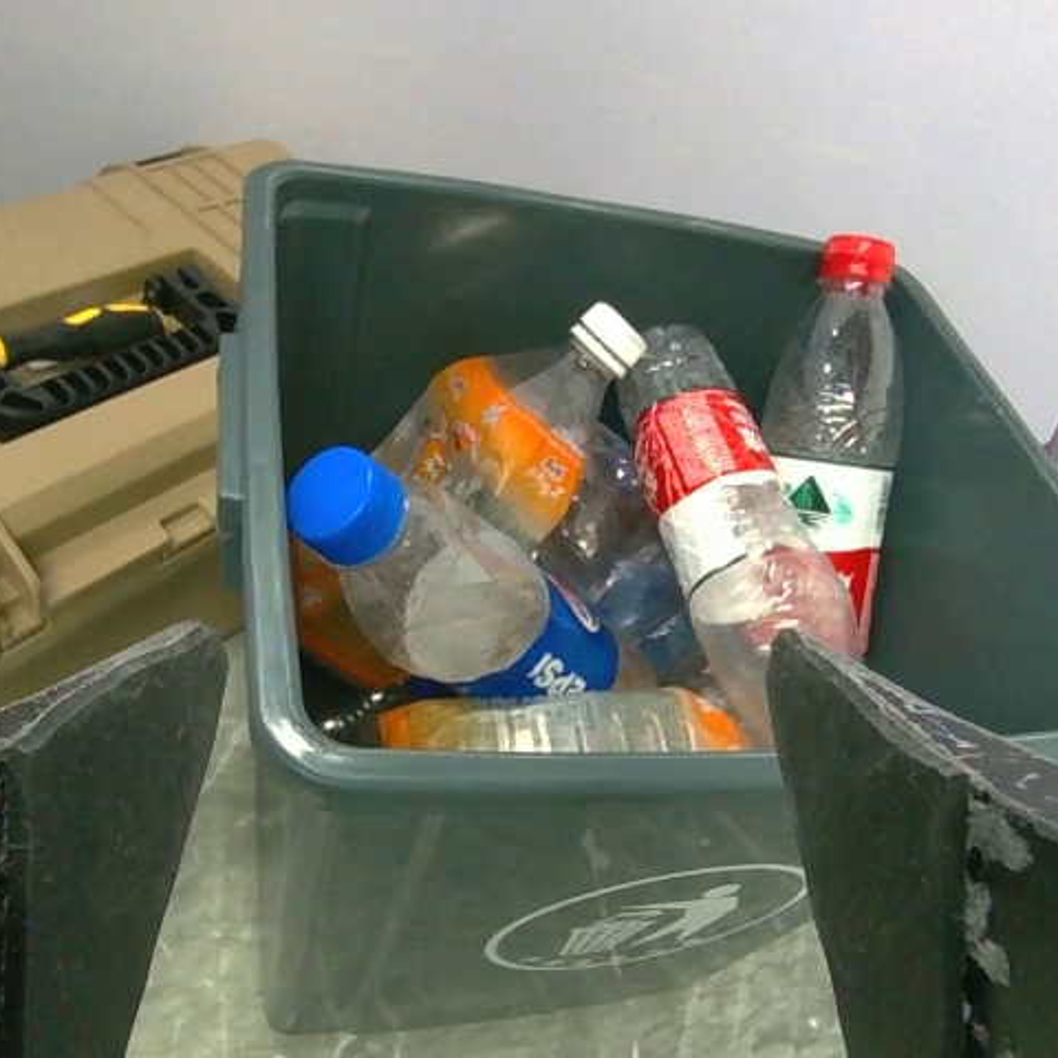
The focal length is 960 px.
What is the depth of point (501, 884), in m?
0.297
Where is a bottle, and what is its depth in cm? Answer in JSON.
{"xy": [757, 578], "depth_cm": 37.1}
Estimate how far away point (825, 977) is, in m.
0.582
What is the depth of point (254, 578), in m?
0.238
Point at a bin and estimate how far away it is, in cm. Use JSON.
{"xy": [497, 887], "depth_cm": 29.9}
